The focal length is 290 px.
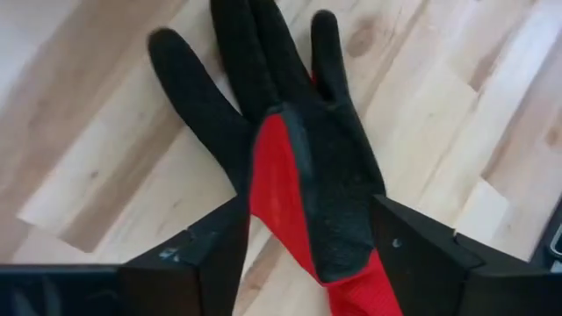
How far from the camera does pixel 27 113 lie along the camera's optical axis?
6.42 inches

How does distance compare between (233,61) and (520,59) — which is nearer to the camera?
(233,61)

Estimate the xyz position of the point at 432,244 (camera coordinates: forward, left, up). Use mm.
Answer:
(66, -35, -20)

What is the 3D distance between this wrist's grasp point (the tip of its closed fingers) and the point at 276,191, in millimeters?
55

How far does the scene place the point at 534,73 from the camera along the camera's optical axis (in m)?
0.28

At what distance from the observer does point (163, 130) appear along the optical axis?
185 millimetres

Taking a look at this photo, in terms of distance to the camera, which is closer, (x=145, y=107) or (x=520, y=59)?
(x=145, y=107)

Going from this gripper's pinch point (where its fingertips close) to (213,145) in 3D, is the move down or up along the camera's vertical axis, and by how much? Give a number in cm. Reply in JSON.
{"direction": "up", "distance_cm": 2.9}

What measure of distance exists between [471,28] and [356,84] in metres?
0.13

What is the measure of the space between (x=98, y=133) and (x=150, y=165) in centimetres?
3.5

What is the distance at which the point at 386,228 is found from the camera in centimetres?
8.8

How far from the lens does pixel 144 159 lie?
0.18 metres

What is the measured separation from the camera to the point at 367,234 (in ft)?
0.61

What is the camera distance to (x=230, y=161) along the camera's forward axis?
183 mm

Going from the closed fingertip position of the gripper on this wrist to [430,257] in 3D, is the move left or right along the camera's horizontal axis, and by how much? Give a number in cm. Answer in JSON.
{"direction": "right", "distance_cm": 2.5}

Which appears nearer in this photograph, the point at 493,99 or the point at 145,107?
the point at 145,107

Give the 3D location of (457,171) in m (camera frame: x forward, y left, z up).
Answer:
(0.254, -0.158, -0.010)

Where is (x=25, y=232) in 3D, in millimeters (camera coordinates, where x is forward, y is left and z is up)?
(164, 151, -42)

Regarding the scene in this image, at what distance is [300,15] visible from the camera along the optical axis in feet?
0.69

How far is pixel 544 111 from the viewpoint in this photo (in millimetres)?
282

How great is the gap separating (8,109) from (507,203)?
0.40 m

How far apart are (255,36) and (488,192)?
0.25m

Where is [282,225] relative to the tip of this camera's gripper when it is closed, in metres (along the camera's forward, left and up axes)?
(0.055, 0.011, -0.018)

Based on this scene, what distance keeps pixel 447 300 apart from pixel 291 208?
4.10 inches

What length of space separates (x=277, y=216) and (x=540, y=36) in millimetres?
318
